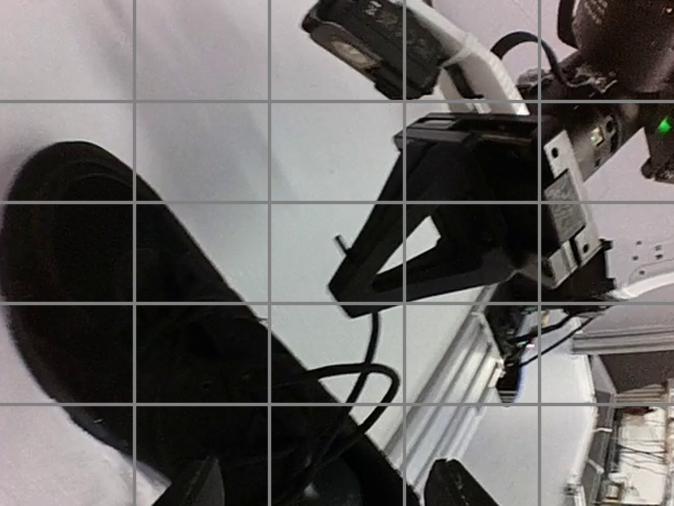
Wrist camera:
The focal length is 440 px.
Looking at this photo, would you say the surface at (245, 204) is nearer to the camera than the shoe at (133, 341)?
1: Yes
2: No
2: No
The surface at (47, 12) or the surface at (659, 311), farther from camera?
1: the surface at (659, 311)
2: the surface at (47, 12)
1: the surface at (659, 311)
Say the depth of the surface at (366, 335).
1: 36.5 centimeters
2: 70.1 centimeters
1: 36.5 centimeters
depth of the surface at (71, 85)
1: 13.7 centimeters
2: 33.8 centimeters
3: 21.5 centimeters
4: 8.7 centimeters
3: 21.5 centimeters
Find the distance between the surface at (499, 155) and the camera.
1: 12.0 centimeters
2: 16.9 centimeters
2: 16.9 centimeters
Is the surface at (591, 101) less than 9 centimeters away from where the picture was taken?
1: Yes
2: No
2: No
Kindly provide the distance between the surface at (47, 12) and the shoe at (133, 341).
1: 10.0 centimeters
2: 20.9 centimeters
2: 20.9 centimeters
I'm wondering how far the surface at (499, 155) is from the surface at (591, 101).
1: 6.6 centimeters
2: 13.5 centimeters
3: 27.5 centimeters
1: 6.6 centimeters
